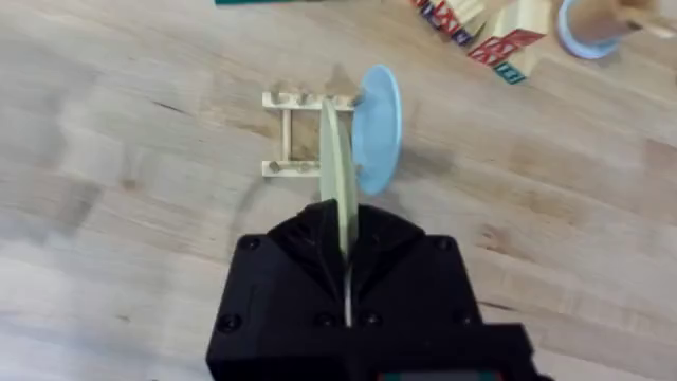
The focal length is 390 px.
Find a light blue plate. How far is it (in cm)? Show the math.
Location: (377, 118)
Endpoints: (377, 66), (377, 193)
Apparent span = 193 - 66 = 127 px
Real span ≈ 10.6 cm
Distance from the camera = focal length · real span / apparent span = 390 · 10.6 / 127 = 32.6 cm
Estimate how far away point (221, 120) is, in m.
0.390
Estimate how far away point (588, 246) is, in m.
0.451
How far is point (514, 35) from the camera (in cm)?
35.6
